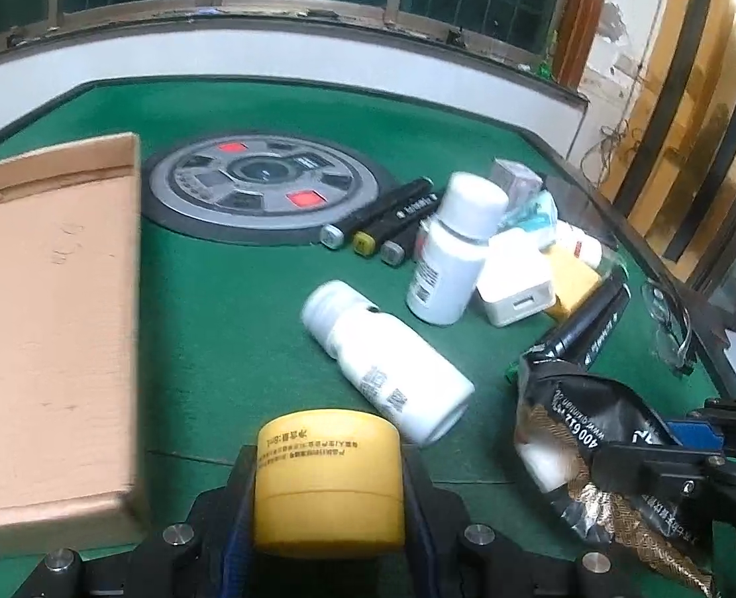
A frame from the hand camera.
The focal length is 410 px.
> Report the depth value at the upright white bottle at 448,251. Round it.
21 cm.
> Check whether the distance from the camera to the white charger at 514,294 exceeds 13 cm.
Yep.
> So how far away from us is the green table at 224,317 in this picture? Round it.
19 cm.
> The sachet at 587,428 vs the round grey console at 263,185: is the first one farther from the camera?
Nope.
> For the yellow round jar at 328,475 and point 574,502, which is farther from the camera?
Point 574,502.
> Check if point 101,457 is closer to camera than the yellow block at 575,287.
Yep.
